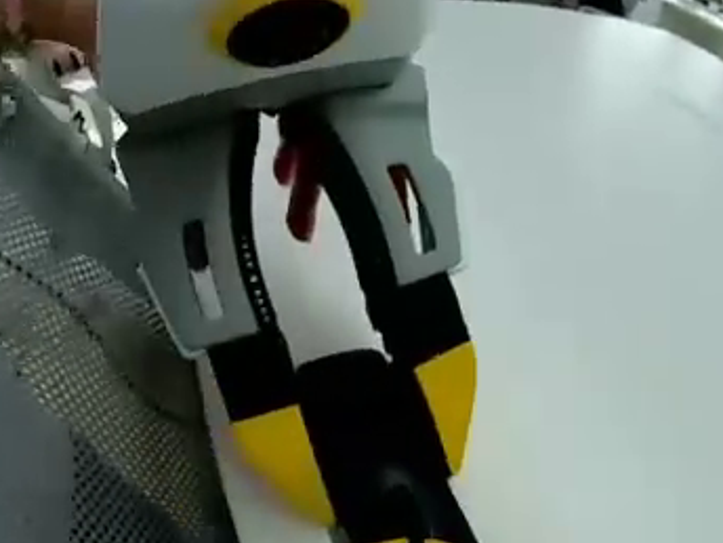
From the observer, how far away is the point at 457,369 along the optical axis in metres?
0.13

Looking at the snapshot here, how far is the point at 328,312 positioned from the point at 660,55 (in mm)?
821

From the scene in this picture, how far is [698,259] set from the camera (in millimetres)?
226

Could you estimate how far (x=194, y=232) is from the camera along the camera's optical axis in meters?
0.12

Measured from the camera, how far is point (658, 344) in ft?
0.60

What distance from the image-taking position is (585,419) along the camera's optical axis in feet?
0.52

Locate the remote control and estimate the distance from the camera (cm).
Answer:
(375, 449), 13.4 cm

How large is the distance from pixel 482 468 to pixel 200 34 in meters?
0.16

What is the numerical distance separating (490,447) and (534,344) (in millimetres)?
56

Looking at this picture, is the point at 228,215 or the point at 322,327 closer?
the point at 228,215

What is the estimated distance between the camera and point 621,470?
14.1 cm

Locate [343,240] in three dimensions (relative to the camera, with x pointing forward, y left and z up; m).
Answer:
(0.236, 0.010, 0.016)

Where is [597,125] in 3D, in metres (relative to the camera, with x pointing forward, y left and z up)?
(0.349, -0.210, 0.140)

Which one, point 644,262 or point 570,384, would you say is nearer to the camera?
point 570,384

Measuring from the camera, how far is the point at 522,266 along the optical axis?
22.0 cm

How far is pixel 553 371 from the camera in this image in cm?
17.6

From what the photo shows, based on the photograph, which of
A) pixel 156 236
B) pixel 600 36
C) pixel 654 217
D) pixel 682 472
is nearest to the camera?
pixel 156 236

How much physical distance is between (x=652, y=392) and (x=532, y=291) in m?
0.08
